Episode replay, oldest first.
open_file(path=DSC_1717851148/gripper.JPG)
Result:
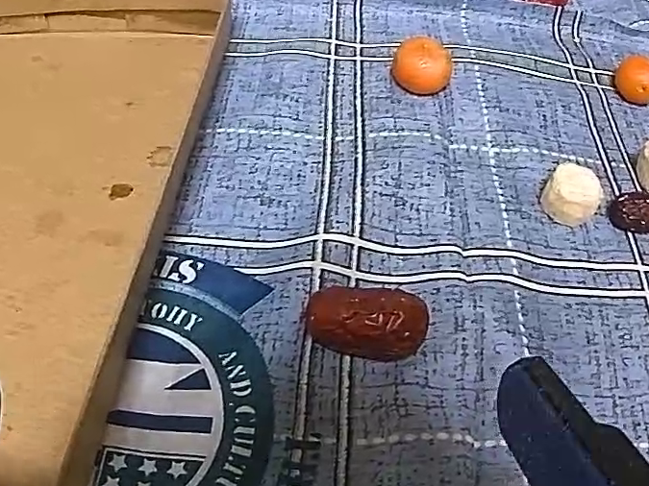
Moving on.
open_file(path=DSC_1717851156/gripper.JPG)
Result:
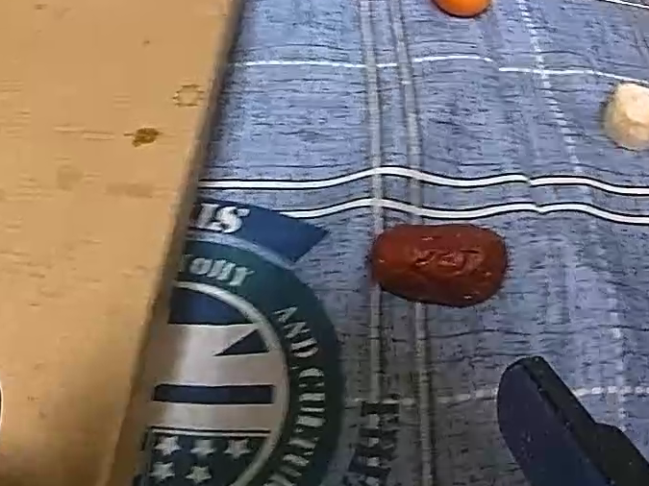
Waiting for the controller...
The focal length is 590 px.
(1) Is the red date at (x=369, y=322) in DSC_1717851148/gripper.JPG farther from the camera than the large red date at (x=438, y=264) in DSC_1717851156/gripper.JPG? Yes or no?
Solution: yes
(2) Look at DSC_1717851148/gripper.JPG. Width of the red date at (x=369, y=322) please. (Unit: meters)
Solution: 0.026 m
